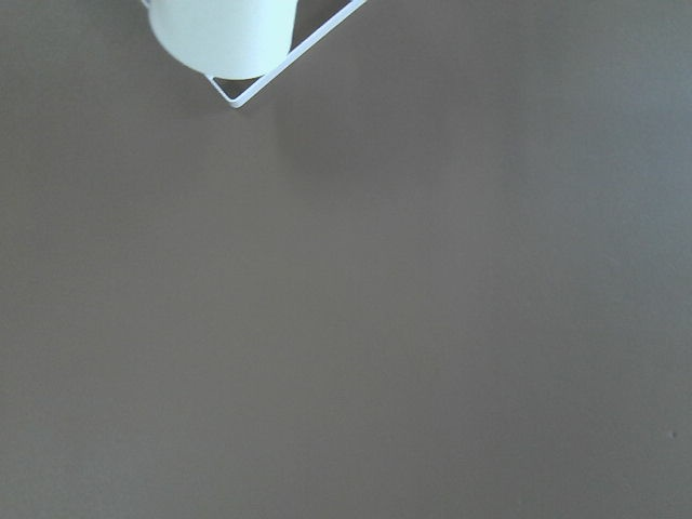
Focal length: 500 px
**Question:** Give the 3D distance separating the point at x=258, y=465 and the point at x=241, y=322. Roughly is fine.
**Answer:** ~10 centimetres

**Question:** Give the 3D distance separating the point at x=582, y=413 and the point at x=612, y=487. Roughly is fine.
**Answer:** ~6 centimetres

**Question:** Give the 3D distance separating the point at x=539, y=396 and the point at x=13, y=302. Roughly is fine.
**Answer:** ~38 centimetres

